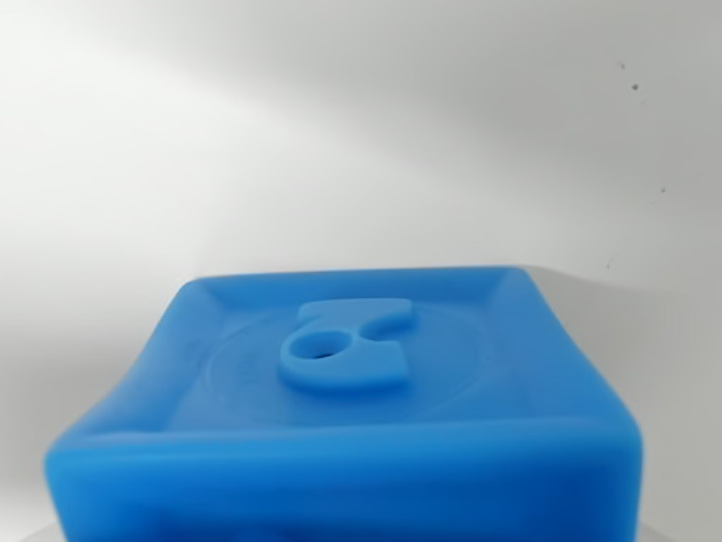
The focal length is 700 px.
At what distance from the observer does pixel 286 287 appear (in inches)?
4.26

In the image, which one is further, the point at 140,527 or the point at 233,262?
the point at 233,262

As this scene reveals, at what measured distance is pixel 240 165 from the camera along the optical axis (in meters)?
0.105

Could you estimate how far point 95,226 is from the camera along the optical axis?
10.7cm

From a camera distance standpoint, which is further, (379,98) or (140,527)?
(379,98)

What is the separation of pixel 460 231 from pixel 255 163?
0.032 m

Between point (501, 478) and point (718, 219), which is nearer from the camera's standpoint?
point (501, 478)

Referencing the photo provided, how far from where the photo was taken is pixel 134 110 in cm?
10.3

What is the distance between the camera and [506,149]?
0.103 meters

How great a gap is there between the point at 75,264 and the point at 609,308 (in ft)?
0.271

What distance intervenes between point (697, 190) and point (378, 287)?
4.9cm

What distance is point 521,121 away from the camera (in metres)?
0.102

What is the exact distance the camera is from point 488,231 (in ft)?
0.349

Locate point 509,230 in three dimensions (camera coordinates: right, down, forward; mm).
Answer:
(22, -6, 106)

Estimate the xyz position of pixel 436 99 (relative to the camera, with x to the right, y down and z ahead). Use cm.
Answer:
(1.1, -2.5, 10.2)

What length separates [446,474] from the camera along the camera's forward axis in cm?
6.8

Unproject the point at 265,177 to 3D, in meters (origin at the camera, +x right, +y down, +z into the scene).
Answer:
(-0.014, -0.014, 0.105)

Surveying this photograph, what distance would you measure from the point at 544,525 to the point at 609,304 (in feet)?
0.156

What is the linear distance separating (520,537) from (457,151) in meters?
0.055

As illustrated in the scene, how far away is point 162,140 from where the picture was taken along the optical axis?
10.4 centimetres

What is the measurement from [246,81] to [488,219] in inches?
1.60
